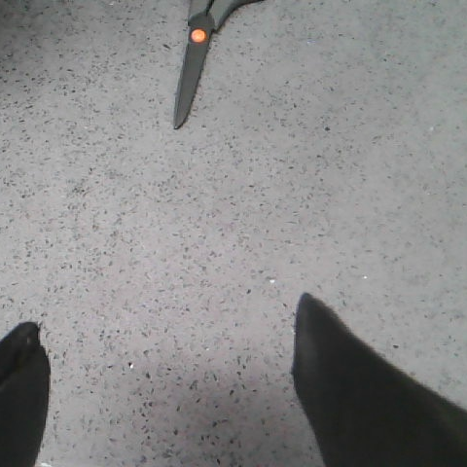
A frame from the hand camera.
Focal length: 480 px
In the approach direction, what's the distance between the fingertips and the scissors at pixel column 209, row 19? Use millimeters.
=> 280 mm
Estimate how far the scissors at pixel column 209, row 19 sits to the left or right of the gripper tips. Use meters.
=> right: 0.028 m
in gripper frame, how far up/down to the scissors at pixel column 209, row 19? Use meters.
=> up: 0.086 m
